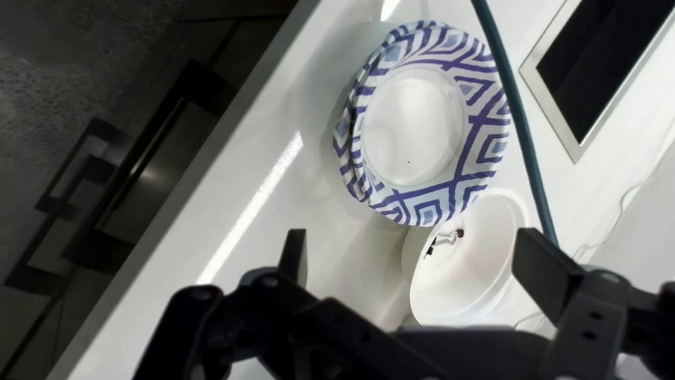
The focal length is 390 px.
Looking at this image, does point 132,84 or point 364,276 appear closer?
point 364,276

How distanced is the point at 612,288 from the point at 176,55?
676 mm

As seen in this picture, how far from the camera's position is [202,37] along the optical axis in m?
0.528

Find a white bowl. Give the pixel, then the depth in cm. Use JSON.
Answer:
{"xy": [474, 275], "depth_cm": 43.2}

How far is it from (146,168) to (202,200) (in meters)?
0.121

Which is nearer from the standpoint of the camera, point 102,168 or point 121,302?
point 121,302

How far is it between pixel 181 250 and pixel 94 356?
0.323ft

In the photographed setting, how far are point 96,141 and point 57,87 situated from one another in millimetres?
272

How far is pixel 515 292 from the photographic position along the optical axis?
21.21 inches

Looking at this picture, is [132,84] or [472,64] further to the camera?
[132,84]

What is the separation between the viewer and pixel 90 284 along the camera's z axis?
377 millimetres

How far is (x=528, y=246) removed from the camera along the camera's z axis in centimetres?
14.8

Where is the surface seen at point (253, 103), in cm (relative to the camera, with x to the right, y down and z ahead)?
(-6.0, -6.2, 26.8)

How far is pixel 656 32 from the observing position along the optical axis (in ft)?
1.556

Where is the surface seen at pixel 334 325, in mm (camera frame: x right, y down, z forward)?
(-1, 30, 88)

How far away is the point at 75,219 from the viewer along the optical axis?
508 millimetres

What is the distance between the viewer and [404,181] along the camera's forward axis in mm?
344

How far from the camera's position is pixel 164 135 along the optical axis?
35.8cm
